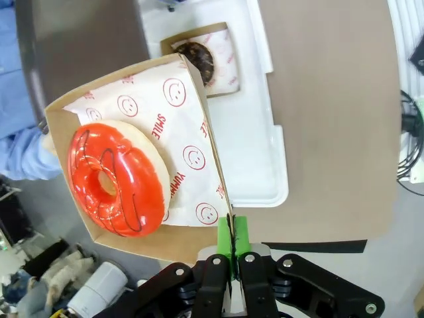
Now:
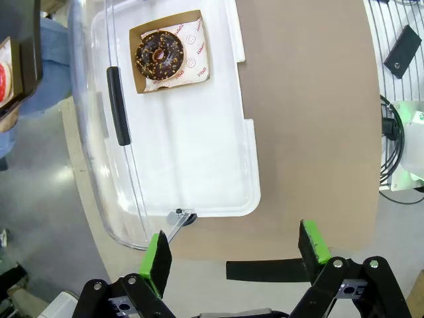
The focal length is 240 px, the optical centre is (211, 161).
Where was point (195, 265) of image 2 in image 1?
hidden
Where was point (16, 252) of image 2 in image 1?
[58, 226]
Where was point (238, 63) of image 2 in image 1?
[267, 74]
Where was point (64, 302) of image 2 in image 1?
[107, 272]
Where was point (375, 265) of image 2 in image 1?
on the gripper
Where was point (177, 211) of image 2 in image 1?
hidden
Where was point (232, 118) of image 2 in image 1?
[263, 123]
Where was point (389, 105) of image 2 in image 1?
[411, 102]
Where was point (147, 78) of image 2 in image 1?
hidden
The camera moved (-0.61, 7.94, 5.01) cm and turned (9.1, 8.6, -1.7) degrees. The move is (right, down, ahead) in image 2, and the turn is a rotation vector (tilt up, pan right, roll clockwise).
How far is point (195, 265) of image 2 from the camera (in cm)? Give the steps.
In image 1: hidden, so can't triangulate
Depth by eye ~ 145.3 cm
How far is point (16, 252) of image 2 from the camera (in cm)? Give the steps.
In image 1: (58, 226)
Lens distortion: too large to triangulate
Depth by eye ~ 236.3 cm
